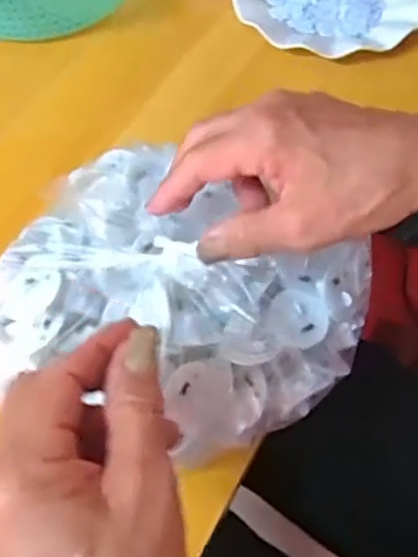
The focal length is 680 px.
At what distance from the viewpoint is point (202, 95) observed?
0.61 metres

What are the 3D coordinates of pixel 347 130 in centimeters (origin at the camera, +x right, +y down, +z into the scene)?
(6.2, -6.7, 29.8)

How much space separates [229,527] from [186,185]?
0.25 m

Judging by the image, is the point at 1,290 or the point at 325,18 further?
the point at 325,18

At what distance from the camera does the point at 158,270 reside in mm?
375

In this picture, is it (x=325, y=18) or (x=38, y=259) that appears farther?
(x=325, y=18)

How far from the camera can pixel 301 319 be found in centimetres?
38.1

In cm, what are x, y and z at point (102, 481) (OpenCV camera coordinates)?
(-3.7, 6.8, 26.0)

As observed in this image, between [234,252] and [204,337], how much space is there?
2.11 inches

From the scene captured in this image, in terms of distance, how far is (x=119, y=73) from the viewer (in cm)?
64.4

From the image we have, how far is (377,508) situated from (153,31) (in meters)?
0.44

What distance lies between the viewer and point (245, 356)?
36.6cm

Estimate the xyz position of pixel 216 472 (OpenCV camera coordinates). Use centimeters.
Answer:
(0.5, 10.7, 42.2)

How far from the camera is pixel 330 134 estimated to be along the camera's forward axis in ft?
0.97

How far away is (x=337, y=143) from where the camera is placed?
0.30m

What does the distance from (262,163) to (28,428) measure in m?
0.15

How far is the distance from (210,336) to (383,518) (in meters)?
0.21

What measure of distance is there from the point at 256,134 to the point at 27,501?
170 millimetres

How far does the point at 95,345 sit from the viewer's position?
0.970ft

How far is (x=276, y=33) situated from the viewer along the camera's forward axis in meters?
0.58
